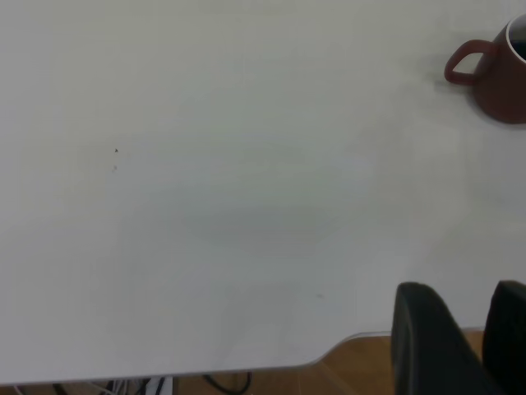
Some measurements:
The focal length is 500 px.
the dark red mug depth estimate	52.5 cm
